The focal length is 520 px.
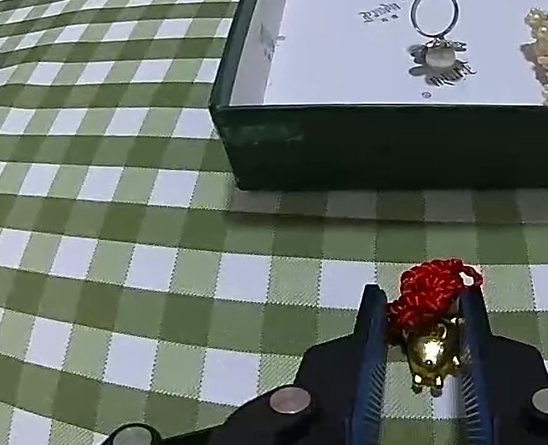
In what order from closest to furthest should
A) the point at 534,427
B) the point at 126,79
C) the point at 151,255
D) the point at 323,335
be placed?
the point at 534,427 → the point at 323,335 → the point at 151,255 → the point at 126,79

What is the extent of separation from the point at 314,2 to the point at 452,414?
0.176 meters

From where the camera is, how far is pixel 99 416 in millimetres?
125

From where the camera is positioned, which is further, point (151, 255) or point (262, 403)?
point (151, 255)

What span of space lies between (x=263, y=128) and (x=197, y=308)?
0.051 m

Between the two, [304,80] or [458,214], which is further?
[304,80]

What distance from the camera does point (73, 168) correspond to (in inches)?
6.97

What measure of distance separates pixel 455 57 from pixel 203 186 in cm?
10.5

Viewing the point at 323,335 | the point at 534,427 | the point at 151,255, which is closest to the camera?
the point at 534,427

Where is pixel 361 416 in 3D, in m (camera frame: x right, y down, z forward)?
(0.013, 0.033, 0.081)

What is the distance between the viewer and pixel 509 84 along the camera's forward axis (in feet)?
0.550

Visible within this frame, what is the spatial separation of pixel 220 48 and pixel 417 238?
11.6 centimetres

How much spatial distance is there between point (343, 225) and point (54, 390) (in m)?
0.097

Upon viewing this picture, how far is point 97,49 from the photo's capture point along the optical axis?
0.218 metres

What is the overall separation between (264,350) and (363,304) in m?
0.032

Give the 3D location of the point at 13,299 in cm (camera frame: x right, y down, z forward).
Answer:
(-8.5, 2.5, 15.0)

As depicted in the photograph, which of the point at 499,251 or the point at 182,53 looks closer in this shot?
the point at 499,251

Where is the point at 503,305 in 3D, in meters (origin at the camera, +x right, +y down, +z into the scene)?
(0.059, 0.023, 0.124)

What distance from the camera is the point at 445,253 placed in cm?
13.6

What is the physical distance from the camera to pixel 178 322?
0.138m

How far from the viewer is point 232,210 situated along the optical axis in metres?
0.155

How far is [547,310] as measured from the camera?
121 mm

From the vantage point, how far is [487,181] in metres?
0.142
